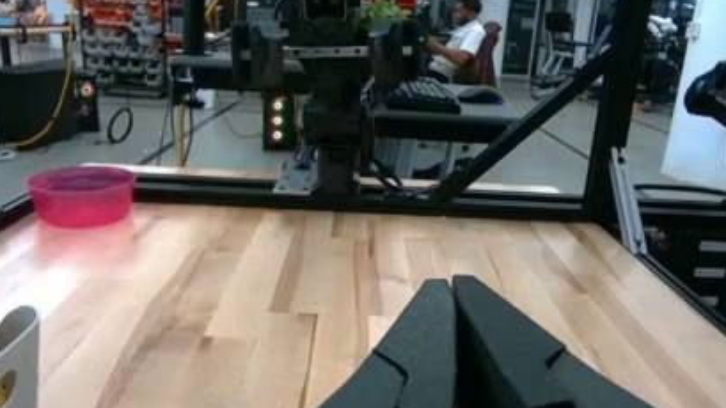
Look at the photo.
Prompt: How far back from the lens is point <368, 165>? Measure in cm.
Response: Roughly 79.1 centimetres.

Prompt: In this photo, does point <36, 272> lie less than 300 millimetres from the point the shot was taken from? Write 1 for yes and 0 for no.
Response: 0

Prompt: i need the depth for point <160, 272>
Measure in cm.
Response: I'd say 57.3 centimetres.

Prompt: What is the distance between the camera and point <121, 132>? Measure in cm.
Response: About 468.2 centimetres from the camera.

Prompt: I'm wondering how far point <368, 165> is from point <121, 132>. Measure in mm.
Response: The distance is about 4373 millimetres.

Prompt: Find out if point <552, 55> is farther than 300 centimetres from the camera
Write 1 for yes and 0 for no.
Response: 1

